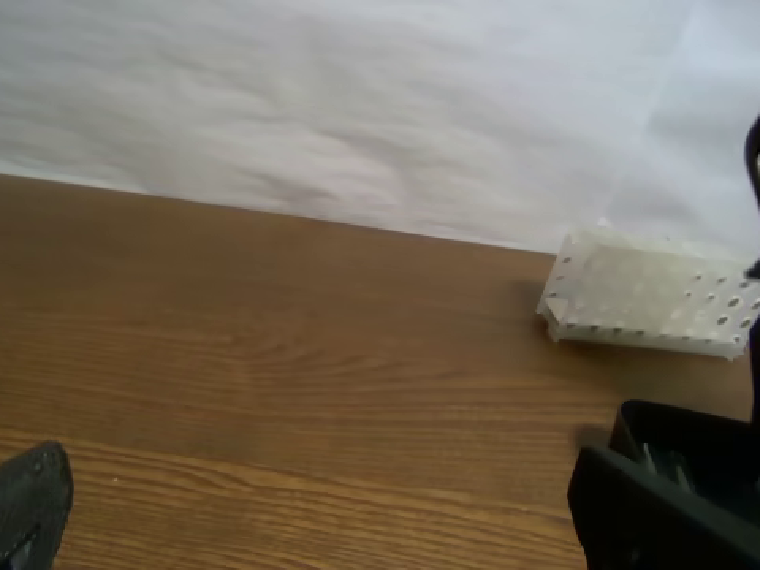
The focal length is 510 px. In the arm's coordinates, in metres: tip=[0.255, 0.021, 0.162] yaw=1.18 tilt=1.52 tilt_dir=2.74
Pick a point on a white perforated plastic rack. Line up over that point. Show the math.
White perforated plastic rack: at (653, 293)
Spot straight below the gripper: below the image
Error right in the image ≈ 0.295 m
Error up in the image ≈ 0.322 m
Image right, in the arm's axes = (cos(yaw), sin(yaw)) = (cos(1.18), sin(1.18)) = (0.381, 0.925)
Image up, in the arm's axes = (-sin(yaw), cos(yaw)) = (-0.925, 0.381)
Move = error right · image right + error up · image up = 0.295 · (0.381, 0.925) + 0.322 · (-0.925, 0.381) = (-0.185, 0.396) m
Target = tip + move = (0.255, 0.021) + (-0.185, 0.396) = (0.070, 0.417) m
Length of the move = √((-0.185)² + 0.396²) = 0.437 m
Already lined up (within 0.02 m)? 0.437 ≥ 0.02, so no
